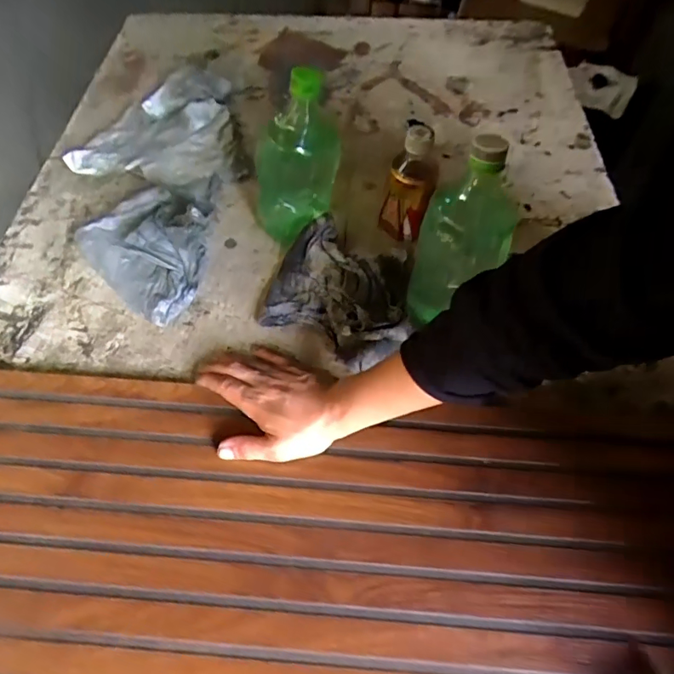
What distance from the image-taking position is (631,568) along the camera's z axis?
0.40m

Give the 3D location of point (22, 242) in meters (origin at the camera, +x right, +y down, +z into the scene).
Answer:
(-0.395, -0.119, 0.614)

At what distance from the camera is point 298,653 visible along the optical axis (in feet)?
1.19

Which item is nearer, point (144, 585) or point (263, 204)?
point (144, 585)

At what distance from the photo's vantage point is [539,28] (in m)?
0.96

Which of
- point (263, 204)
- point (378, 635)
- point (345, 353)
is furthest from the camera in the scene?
point (263, 204)

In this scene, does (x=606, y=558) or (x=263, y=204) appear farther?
(x=263, y=204)

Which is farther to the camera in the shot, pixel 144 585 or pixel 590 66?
pixel 590 66

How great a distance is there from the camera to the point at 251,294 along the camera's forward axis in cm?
57.5

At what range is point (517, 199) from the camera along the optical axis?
0.68 meters

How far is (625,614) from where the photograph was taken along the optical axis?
1.245 feet

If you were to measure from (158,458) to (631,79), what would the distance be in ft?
8.39

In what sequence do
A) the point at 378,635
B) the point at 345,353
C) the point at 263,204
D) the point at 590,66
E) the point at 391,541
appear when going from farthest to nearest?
1. the point at 590,66
2. the point at 263,204
3. the point at 345,353
4. the point at 391,541
5. the point at 378,635

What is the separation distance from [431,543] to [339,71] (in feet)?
2.43

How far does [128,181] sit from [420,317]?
17.53 inches

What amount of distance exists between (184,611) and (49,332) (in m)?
0.33

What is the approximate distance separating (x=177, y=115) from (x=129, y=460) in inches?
20.76

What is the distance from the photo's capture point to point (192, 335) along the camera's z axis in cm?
53.1

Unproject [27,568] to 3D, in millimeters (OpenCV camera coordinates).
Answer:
(-248, 185, 392)

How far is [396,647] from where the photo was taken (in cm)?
36.4

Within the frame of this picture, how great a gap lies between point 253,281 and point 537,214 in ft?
1.28

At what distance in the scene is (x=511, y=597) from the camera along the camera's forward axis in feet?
1.26

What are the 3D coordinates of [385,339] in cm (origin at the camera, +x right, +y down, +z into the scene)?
(4.9, 0.2, 49.9)
